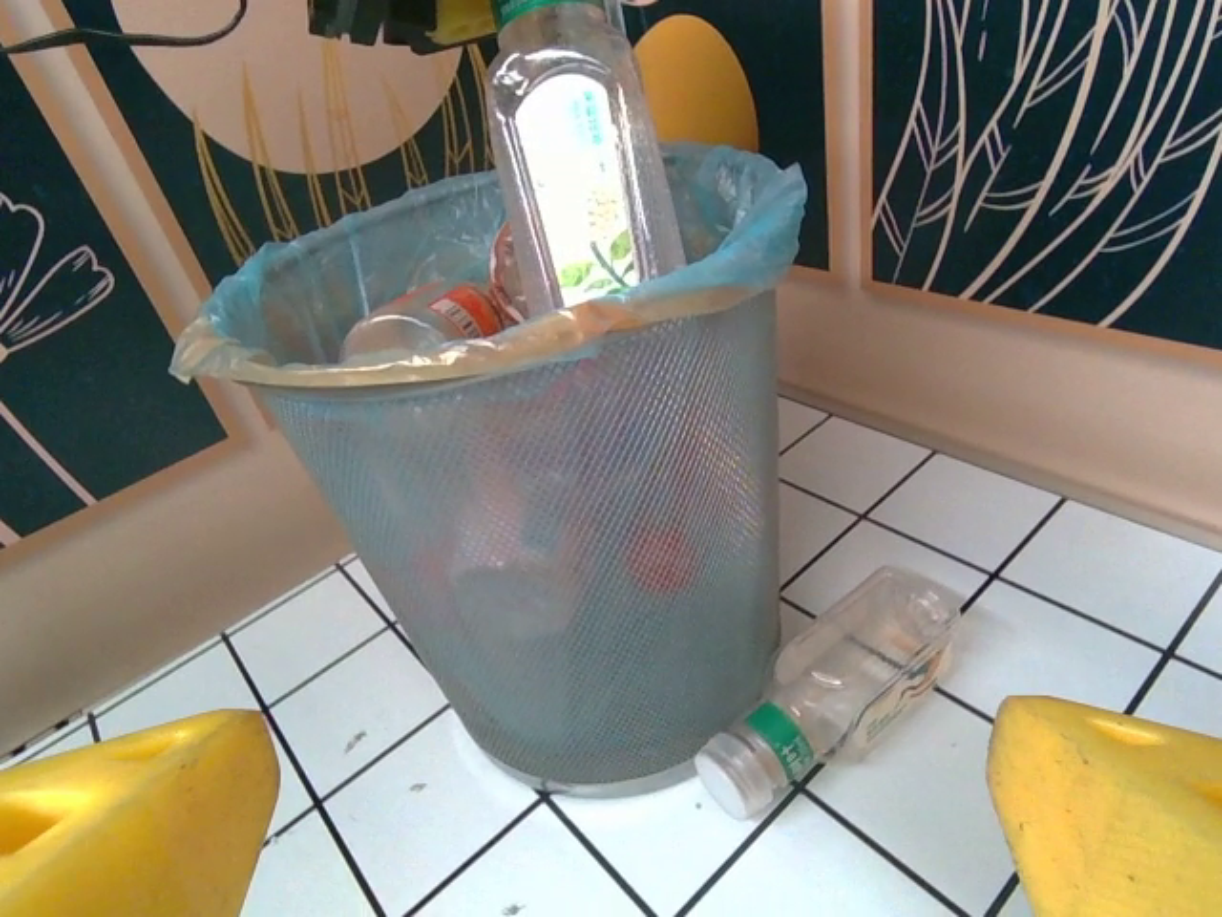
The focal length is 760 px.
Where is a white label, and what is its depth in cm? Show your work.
Location: (566, 128)
Edges: (535, 197), (620, 176)
Size in the image = sqrt((620 - 535)^2 + (197 - 176)^2) = 88 px
Physical size ≈ 3.0 cm
Distance from the camera = focal length * physical size / size in the image = 760 * 3.0 / 88 = 25.9 cm
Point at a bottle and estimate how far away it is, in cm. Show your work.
Location: (846, 679)
Edges: (786, 646), (877, 740)
Size in the image = sqrt((877 - 786)^2 + (740 - 646)^2) = 131 px
Physical size ≈ 6.8 cm
Distance from the camera = focal length * physical size / size in the image = 760 * 6.8 / 131 = 39.5 cm
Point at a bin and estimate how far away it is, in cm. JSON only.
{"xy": [548, 488], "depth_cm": 27.8}
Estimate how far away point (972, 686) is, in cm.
42.7
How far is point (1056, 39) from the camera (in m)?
0.436
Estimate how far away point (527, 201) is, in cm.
26.5
